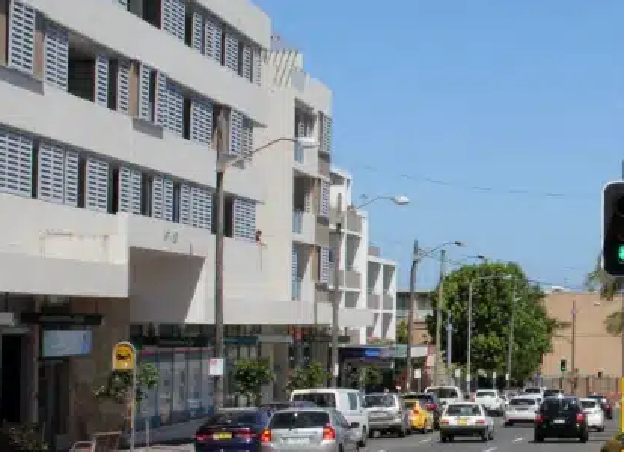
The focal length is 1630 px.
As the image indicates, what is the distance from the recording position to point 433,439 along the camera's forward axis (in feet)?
197

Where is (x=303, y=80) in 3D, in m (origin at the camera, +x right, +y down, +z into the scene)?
(-0.36, -6.47, 72.79)

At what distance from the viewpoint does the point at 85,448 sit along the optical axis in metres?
40.7

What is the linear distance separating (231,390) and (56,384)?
57.1ft

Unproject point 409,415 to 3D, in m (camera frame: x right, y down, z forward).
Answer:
(3.87, 7.54, 64.96)

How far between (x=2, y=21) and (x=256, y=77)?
22.9 metres

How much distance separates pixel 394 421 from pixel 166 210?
16083mm

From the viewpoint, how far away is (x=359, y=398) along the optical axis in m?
52.1

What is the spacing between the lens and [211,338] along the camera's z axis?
5873cm

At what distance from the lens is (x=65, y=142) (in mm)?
40185

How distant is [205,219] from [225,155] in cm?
243

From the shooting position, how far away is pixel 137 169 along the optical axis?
46101 millimetres

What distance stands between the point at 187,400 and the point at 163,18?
1623 centimetres

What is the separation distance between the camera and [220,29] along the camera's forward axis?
5386cm

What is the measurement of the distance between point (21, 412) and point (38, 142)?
736 cm

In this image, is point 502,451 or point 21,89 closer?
point 21,89

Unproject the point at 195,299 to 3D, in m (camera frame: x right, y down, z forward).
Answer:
(-3.47, 2.18, 48.82)

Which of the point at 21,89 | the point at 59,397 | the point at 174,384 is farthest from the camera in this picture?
the point at 174,384

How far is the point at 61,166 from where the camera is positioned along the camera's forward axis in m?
40.1

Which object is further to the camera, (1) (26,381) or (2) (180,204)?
(2) (180,204)

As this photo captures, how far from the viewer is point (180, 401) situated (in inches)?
2248

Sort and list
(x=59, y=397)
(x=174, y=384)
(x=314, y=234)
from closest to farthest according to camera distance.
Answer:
(x=59, y=397)
(x=174, y=384)
(x=314, y=234)

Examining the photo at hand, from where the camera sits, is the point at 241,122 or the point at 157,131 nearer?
the point at 157,131
